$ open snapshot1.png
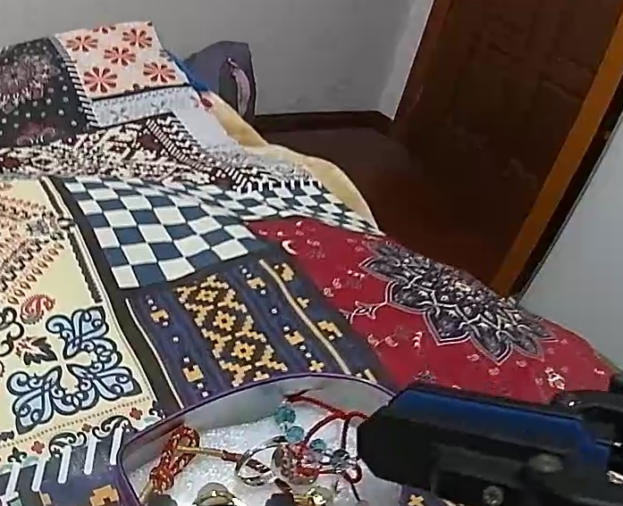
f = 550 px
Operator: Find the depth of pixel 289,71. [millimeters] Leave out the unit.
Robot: 1828
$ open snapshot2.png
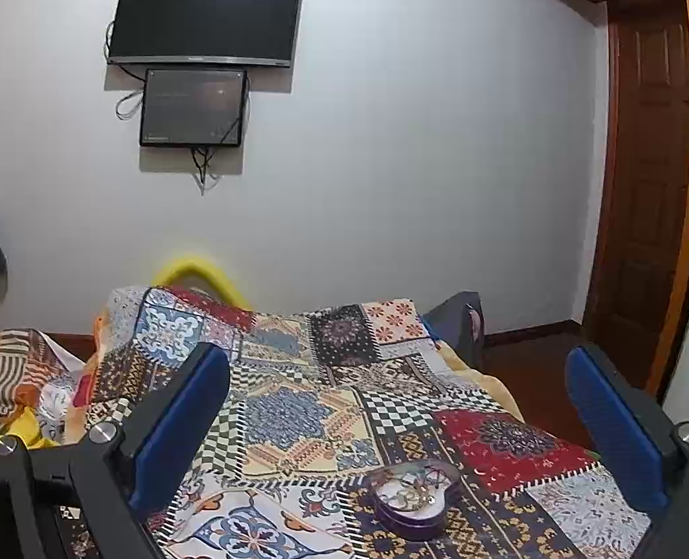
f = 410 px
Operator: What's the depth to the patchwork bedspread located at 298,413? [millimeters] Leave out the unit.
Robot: 542
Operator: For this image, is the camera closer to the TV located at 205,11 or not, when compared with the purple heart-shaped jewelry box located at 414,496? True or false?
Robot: False
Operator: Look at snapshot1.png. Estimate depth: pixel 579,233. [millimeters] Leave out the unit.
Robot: 1117
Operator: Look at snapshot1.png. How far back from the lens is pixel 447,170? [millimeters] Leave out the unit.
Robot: 2040
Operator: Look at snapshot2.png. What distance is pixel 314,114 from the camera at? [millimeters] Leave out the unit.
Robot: 1491
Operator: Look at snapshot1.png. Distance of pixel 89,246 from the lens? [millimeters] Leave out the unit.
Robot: 254
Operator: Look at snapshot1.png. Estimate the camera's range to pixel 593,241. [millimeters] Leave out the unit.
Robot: 1093
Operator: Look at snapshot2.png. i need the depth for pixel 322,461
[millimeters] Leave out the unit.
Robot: 464
